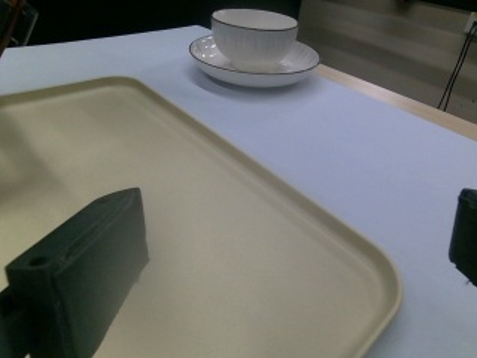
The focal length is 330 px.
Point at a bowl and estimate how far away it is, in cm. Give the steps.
Position in the image: (252, 33)
Opposite edges: (215, 40), (294, 40)
Size in pixels = 294 - 215 = 79 px
Physical size ≈ 9.9 cm
Distance = focal length * physical size / size in pixels = 330 * 9.9 / 79 = 41.4 cm
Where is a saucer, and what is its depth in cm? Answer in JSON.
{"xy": [204, 48], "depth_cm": 46.4}
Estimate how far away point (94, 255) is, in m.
0.06
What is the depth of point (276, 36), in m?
0.39
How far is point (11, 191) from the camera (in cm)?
23.4
